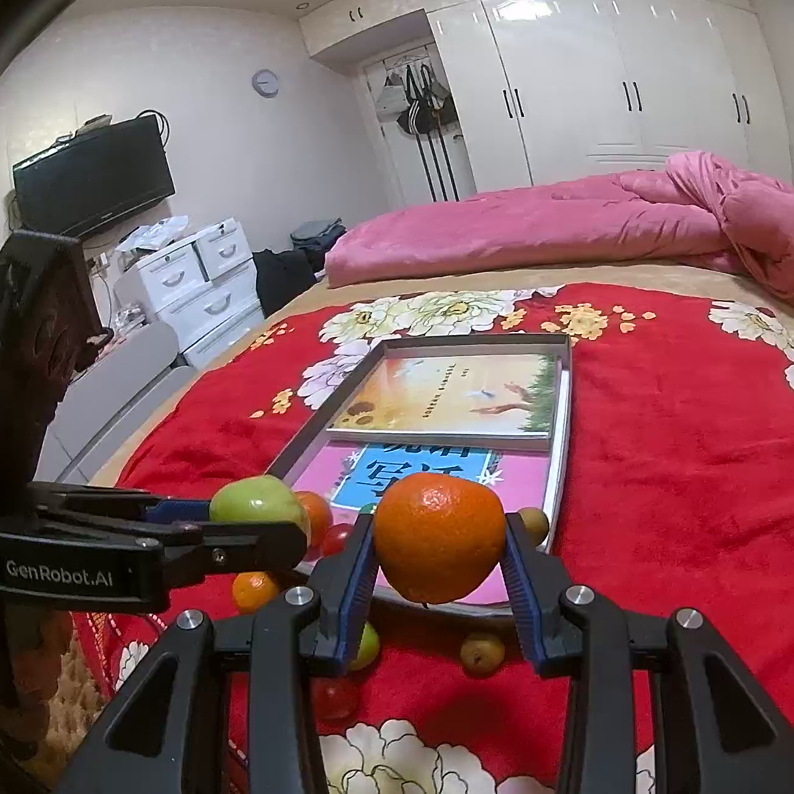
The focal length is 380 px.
(1) Is the breadth of the round orange tangerine located at 440,537 smaller than 7.1 cm? Write 1 for yes and 0 for no.
Solution: 1
(2) hey which is further back, the round orange tangerine located at 440,537 or the shallow grey tray located at 559,482
Solution: the shallow grey tray
